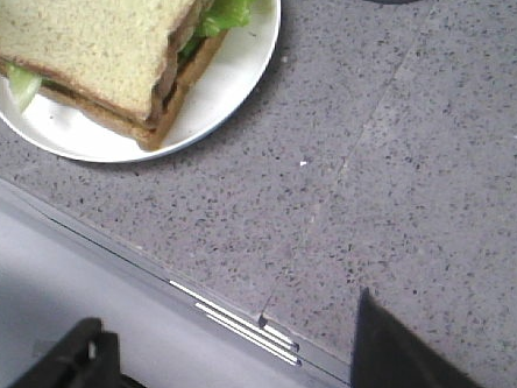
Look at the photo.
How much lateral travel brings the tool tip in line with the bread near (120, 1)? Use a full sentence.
Relative to the jaws, the side-to-side position of the bread near (120, 1) is 5cm to the left.
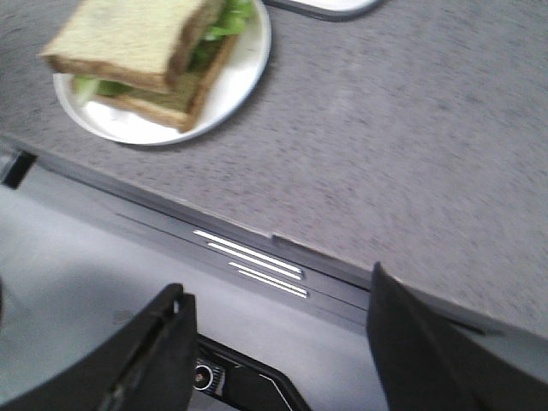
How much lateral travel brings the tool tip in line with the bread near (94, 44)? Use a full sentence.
Relative to the jaws, the side-to-side position of the bread near (94, 44) is 13cm to the left.
